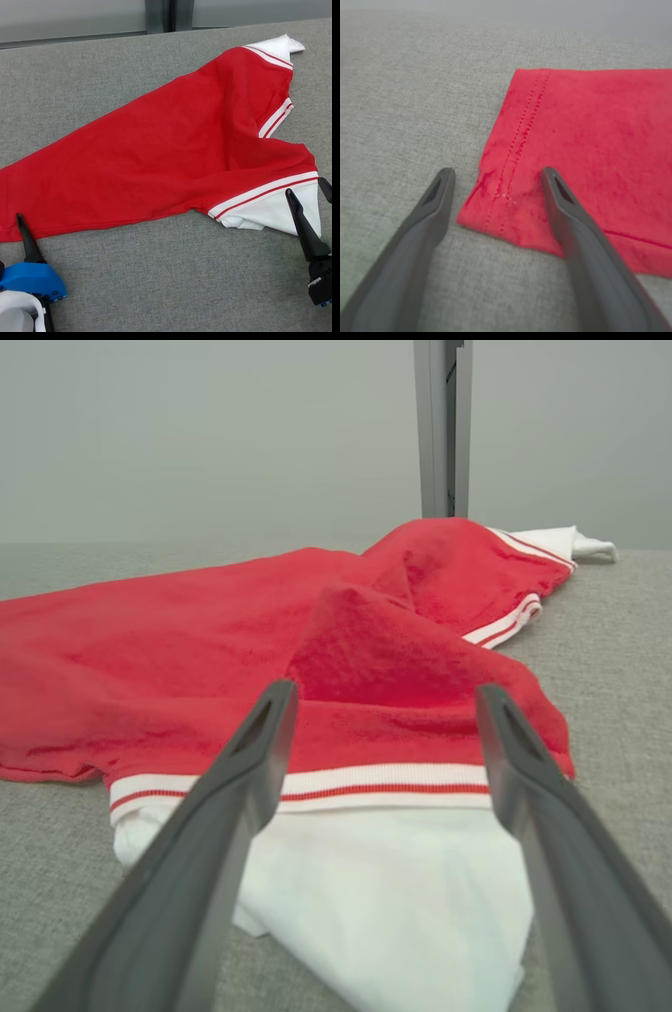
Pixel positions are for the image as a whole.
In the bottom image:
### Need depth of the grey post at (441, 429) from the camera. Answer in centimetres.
55.9 centimetres

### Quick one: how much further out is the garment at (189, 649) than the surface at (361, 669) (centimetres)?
6.1 centimetres

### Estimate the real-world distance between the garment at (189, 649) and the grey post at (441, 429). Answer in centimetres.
48.5 centimetres

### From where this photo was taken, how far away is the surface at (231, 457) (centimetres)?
67.8 centimetres

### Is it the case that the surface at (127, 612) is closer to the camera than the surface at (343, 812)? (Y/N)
N

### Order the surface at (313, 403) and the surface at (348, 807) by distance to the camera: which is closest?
the surface at (348, 807)

